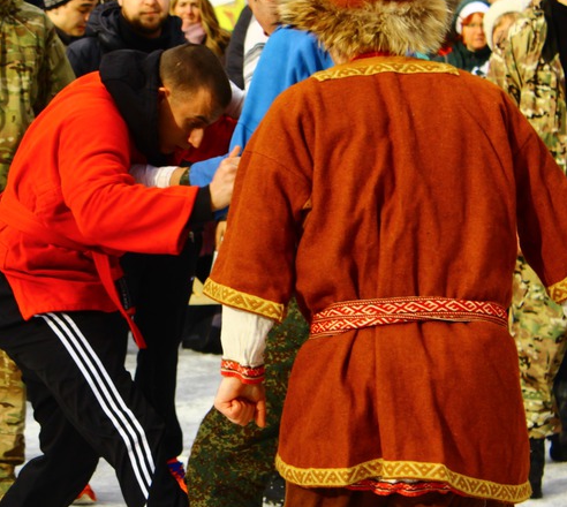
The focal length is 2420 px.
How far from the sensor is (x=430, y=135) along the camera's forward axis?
5.12 m

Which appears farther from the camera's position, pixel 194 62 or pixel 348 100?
pixel 194 62

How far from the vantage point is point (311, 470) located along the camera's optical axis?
5.10 meters

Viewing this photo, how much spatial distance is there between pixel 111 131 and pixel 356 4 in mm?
1341

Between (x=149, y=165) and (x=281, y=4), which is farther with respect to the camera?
(x=149, y=165)

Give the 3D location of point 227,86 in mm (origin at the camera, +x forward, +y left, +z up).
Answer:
(6783, 157, 467)

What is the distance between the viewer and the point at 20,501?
683 cm

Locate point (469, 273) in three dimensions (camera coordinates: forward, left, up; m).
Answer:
(5.10, -0.39, -0.04)

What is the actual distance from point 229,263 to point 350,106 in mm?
424

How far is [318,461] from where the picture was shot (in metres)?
5.09

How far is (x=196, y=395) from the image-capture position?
40.5 ft

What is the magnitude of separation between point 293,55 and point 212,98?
253 mm

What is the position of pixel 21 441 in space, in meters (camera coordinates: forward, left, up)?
(8.79, 0.95, -0.69)

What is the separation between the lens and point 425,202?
5061 millimetres

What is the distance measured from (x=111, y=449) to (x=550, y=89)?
11.1 feet

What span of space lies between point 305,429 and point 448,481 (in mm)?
364

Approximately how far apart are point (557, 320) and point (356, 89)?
14.4 feet

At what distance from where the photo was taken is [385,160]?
5083 millimetres

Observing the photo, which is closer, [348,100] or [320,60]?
[348,100]

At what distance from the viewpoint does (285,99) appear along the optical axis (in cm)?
522

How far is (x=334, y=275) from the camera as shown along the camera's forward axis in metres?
5.11
